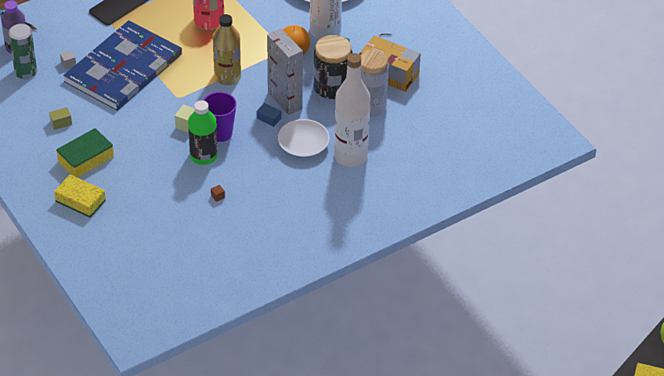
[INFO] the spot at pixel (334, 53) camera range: 426 cm.
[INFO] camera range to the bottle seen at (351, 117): 408 cm.
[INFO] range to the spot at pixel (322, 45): 428 cm.
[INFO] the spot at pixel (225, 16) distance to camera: 426 cm.
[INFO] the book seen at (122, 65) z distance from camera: 438 cm.
